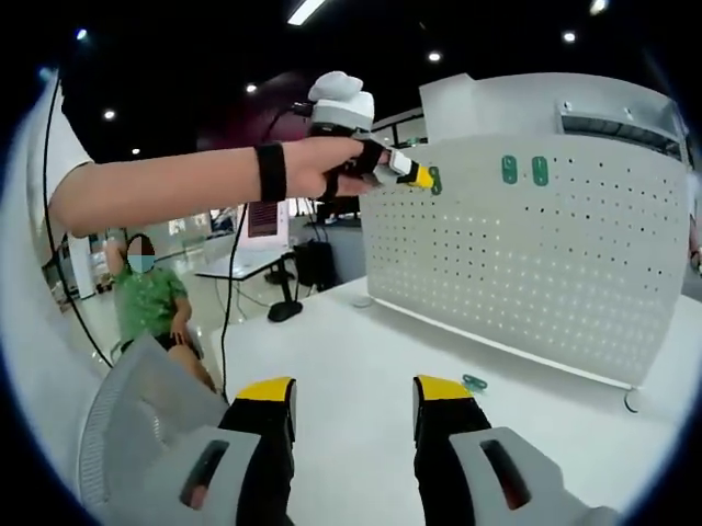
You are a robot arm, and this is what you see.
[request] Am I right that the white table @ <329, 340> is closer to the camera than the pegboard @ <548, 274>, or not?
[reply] No.
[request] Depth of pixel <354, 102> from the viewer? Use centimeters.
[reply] 20.2
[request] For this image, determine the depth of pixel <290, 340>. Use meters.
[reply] 0.476
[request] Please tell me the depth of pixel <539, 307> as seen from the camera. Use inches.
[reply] 11.2
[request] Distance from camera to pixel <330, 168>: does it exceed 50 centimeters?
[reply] No.
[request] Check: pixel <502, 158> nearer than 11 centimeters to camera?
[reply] No.
